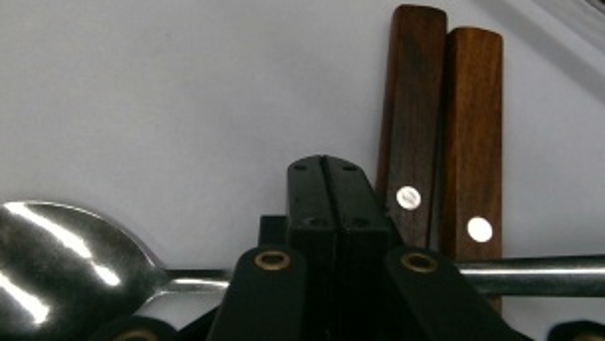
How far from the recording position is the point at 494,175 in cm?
11.4

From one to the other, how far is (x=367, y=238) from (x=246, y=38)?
0.077m

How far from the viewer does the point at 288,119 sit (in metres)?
0.117

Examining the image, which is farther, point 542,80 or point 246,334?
point 542,80

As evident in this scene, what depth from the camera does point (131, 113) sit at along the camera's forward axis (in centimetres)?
11.4

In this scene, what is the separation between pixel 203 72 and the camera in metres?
0.120

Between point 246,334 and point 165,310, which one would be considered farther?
point 165,310

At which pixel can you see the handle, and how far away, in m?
[572, 276], 0.087 m

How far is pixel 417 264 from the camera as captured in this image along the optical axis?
70 millimetres

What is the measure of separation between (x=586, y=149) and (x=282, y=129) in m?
0.088

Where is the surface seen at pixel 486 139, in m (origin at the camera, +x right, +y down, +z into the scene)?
(0.049, -0.008, 0.117)

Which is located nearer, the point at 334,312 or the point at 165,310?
the point at 334,312

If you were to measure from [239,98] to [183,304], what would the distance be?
0.182ft

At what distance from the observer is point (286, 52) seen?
4.89 inches

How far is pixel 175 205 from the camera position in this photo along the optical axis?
10.7cm

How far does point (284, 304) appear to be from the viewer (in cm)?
5.9

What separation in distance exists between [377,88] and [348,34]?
0.019 meters

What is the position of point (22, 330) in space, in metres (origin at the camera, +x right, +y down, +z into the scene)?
(-0.063, 0.036, 0.094)
